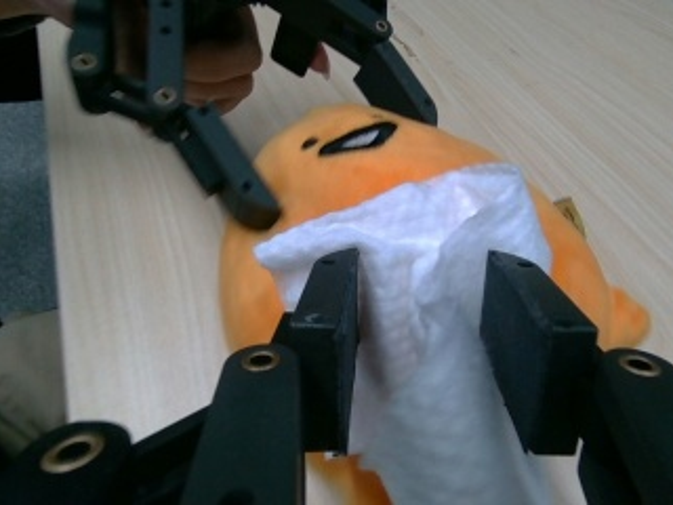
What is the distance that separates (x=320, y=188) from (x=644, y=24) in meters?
0.420

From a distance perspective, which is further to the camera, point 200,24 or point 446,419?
point 200,24

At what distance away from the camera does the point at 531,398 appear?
7.2 centimetres

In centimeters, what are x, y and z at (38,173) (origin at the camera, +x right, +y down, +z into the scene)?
(-76.9, -20.5, 125.3)

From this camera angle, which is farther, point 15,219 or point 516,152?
point 15,219

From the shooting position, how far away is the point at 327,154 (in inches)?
5.79

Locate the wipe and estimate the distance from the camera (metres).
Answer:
(425, 243), 0.100 metres

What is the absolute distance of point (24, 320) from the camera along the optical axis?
12.28 inches

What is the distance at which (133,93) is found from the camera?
14.3cm

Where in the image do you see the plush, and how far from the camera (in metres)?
(352, 158), 0.142 metres

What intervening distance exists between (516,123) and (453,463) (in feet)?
0.889

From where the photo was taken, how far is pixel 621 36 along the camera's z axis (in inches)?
14.77

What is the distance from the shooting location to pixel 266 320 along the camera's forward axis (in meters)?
0.121

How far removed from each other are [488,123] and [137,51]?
0.736ft

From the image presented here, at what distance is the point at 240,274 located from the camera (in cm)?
13.7

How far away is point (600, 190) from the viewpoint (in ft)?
0.858

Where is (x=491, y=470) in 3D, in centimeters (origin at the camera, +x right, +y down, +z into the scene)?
(3.0, 4.2, 8.6)

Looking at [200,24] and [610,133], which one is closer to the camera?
[200,24]

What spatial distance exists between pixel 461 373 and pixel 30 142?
155.1cm
